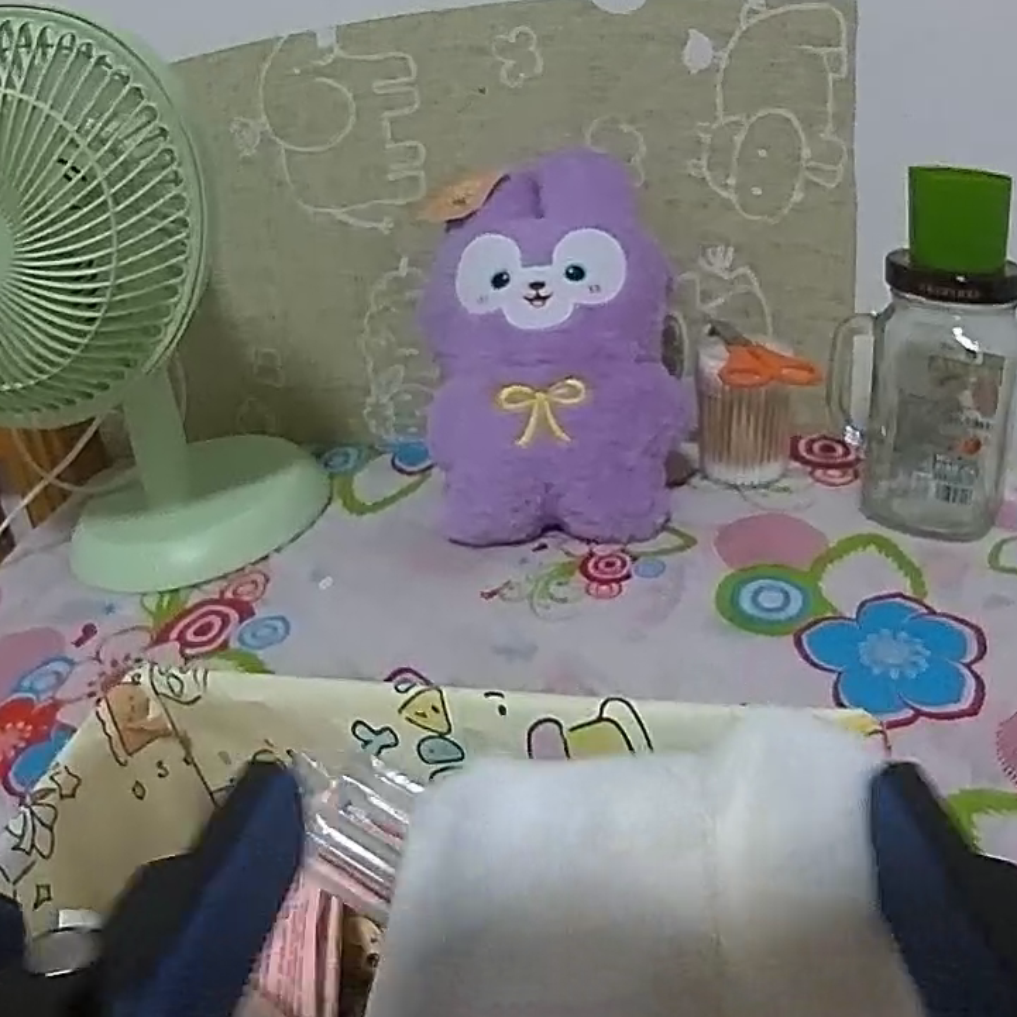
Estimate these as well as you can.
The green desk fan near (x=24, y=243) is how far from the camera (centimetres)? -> Roughly 30.6 cm.
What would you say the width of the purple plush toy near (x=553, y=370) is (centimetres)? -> Maybe 12.6 cm.
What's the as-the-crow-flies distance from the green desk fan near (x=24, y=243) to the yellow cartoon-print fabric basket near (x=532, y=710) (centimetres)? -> About 30.7 cm.
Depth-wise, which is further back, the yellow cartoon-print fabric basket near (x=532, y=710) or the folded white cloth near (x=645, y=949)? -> I think the yellow cartoon-print fabric basket.
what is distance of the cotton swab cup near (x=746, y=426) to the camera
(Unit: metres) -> Around 0.477 m.
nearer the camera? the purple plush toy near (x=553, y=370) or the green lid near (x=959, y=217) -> Pretty sure it's the green lid.
